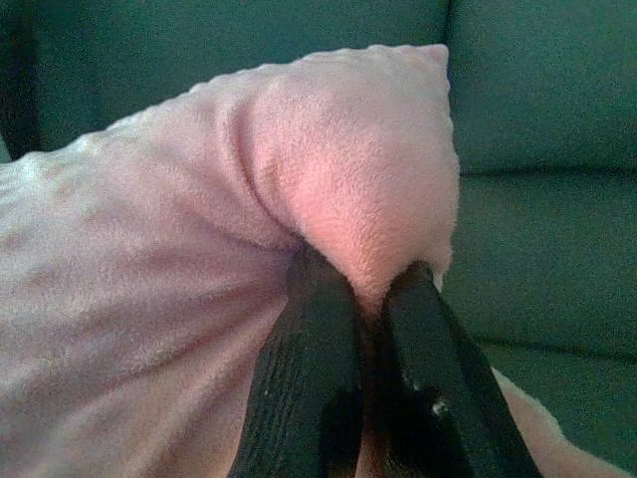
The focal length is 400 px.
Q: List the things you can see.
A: Black gripper fingers, soft pink fabric, dark green seamed surface
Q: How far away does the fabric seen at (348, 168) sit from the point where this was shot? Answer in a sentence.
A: The fabric seen at (348, 168) lies at roughly 8.0 cm from the camera.
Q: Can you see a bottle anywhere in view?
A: No, there's no bottle in view.
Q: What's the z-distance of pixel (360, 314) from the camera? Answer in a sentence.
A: Looking through the camera, pixel (360, 314) is about 7.3 cm away.
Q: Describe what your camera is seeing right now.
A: Two dark gripper fingers are pinching a soft pink piece of fabric, with a dark green, cushion-like surface with seams behind it.
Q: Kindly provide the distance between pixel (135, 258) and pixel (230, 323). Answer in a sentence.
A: The 3D distance between pixel (135, 258) and pixel (230, 323) comes to 2.7 cm.
